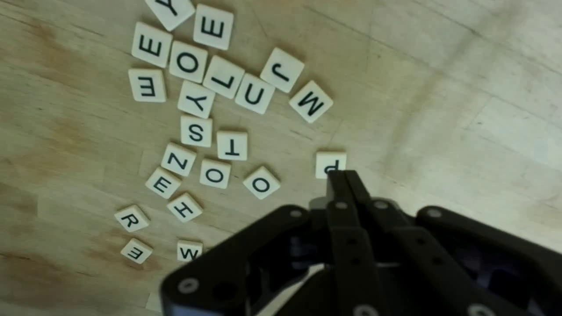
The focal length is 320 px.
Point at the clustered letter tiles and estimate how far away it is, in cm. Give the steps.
Position in the image: (196, 131)
Opposite edges: (180, 129), (211, 133)
Apparent span = √((211 − 180)² + (133 − 129)²) = 31 px
True span ≈ 1.9 cm
Distance = focal length × true span / apparent span = 320 × 1.9 / 31 = 19.6 cm
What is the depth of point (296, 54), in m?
0.17
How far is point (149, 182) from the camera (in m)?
0.22
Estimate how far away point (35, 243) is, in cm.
25.6
